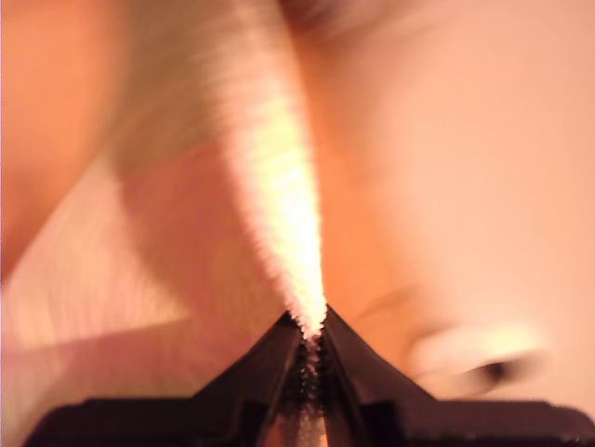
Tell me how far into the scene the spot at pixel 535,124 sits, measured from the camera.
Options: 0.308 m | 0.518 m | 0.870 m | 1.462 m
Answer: 0.518 m
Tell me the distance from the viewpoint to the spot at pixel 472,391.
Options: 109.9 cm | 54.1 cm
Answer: 54.1 cm
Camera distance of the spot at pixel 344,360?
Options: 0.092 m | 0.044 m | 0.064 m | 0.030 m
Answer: 0.092 m
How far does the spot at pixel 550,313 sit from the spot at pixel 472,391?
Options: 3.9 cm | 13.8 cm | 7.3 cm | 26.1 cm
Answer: 13.8 cm
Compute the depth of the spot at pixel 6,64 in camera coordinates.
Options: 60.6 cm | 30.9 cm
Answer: 30.9 cm
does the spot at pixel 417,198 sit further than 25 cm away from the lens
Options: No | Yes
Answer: Yes
